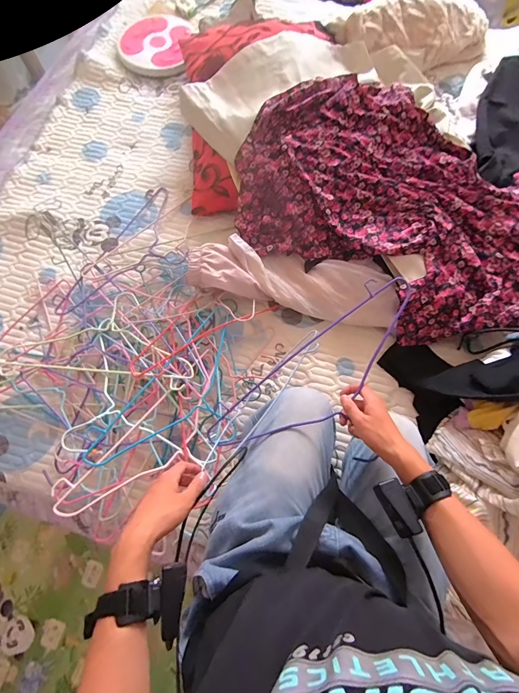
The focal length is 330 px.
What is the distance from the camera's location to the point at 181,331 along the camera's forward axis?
75.9 centimetres

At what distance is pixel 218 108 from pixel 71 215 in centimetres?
46.6

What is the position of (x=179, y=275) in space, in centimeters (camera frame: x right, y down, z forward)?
(-19.6, -17.3, 82.1)

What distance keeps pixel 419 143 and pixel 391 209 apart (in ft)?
0.752

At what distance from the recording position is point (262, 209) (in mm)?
803

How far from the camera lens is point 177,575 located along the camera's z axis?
0.393 metres

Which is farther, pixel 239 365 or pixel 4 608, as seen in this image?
pixel 4 608

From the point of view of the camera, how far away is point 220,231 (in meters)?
0.871

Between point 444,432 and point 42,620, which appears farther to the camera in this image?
point 42,620

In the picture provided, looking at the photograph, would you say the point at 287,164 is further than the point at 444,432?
Yes

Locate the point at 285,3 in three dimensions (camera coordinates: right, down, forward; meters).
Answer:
(0.089, -1.181, 1.153)

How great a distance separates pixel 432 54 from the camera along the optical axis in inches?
40.09

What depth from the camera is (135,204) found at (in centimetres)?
89.5

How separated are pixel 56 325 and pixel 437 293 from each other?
2.788 feet

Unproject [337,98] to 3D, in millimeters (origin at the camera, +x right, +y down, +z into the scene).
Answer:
(185, -590, 798)

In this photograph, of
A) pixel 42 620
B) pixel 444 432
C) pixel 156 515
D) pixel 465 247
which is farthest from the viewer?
pixel 42 620

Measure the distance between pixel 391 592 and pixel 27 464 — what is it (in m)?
0.676

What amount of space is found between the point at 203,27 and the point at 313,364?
1.166 metres

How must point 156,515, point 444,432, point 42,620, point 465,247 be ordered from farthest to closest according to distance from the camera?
point 42,620 → point 465,247 → point 444,432 → point 156,515

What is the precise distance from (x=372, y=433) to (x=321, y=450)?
112mm

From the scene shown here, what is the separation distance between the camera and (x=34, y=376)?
2.363 feet

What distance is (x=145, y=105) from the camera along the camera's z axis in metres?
1.027

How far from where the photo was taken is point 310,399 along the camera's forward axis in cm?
62.6
